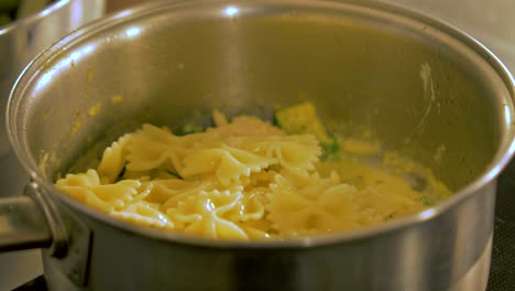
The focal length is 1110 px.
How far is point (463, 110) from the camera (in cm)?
45.8
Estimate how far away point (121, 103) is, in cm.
49.8
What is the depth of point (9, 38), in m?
0.458
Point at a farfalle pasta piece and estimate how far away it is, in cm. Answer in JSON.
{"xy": [223, 163], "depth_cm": 46.7}
